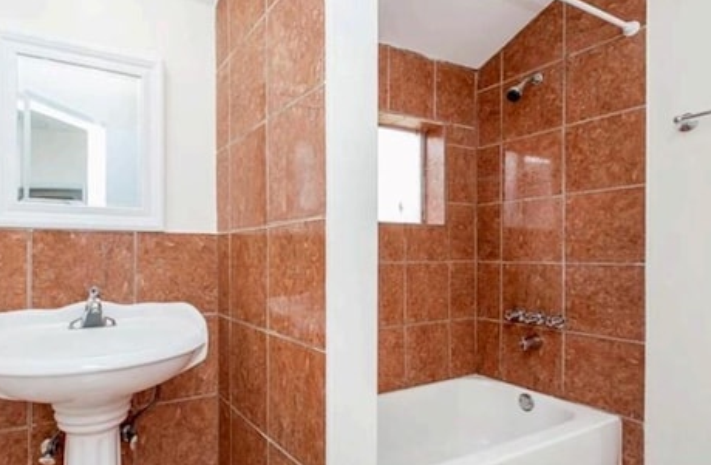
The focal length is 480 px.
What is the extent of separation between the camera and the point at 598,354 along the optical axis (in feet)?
6.29

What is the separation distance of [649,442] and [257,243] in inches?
64.7

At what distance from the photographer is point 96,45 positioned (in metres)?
1.81

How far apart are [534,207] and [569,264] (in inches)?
13.3

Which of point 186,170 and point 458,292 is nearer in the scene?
point 186,170

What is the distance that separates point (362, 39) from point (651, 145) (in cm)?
128

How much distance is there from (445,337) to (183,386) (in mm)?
1259

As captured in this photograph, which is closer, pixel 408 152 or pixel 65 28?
pixel 65 28

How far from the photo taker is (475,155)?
2592 mm

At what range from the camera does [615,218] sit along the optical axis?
1.88 meters

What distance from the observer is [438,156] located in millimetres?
2521

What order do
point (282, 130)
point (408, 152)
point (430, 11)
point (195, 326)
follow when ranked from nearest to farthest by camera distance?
point (282, 130), point (195, 326), point (430, 11), point (408, 152)

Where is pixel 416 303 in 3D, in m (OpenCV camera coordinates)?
(0.31, 0.36, 2.39)

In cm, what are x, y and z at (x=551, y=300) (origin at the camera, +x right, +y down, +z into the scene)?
(90, 31, 213)

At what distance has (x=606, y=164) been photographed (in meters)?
1.92

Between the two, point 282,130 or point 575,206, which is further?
point 575,206

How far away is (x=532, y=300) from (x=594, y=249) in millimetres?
409

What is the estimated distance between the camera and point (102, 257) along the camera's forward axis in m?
1.79

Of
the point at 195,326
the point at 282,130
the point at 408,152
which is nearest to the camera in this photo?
the point at 282,130

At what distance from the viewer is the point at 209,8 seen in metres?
2.03

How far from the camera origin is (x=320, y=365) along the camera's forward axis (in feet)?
3.87

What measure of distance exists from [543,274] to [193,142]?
1615 mm

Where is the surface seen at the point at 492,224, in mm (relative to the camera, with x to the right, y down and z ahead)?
(728, -40, 2494)
